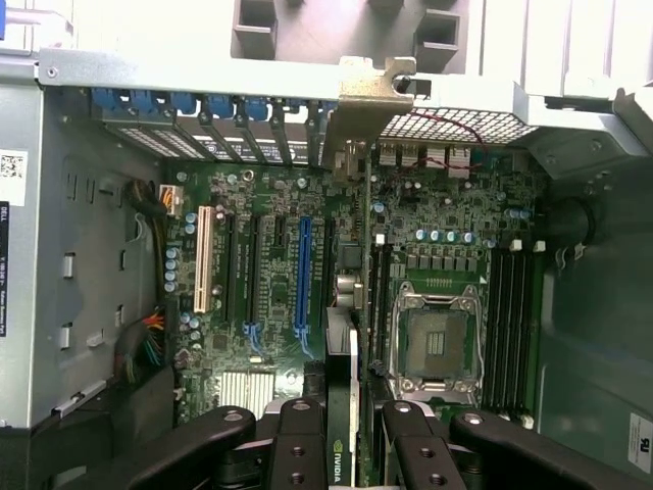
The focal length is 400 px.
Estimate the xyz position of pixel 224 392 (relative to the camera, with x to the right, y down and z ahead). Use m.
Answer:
(-0.084, 0.119, 0.334)

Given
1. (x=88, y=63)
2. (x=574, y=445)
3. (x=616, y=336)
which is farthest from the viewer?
(x=574, y=445)

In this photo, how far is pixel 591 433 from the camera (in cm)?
27.9

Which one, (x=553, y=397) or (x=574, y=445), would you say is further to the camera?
(x=553, y=397)

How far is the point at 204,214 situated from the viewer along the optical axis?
0.323 meters

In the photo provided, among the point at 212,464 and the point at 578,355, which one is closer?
the point at 212,464

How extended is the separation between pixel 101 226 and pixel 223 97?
11.3 cm

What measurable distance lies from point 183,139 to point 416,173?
0.185 m

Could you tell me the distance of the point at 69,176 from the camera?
211 mm

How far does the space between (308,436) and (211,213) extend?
26.0 cm

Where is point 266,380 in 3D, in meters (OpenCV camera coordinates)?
(-0.049, 0.109, 0.336)

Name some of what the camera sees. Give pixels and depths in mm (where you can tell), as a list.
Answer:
- CPU socket (436,343): 341 mm
- gpu (360,305)

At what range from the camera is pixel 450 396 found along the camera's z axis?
1.101 feet

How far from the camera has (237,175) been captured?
0.336 m

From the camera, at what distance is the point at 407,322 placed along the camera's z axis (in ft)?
1.115

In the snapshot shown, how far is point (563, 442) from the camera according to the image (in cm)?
30.9

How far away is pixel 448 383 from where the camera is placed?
339 millimetres

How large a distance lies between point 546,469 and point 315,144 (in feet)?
0.706
